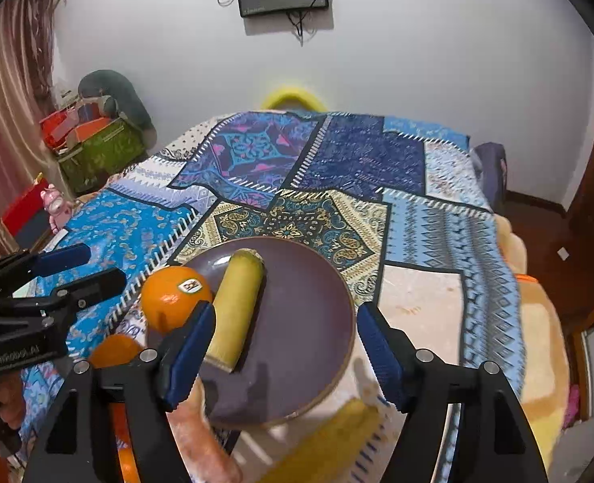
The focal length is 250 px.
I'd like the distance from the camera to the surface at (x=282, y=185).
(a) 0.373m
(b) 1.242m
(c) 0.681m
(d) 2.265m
(a)
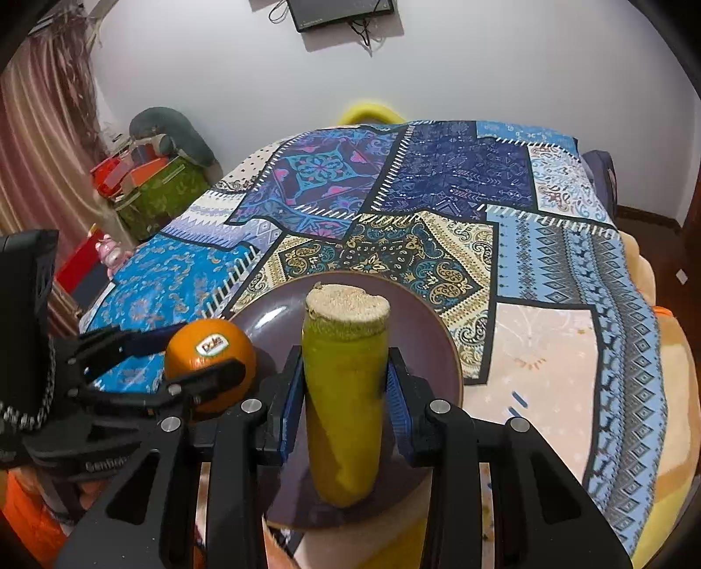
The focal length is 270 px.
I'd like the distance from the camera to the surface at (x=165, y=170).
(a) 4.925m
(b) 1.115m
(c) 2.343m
(b)
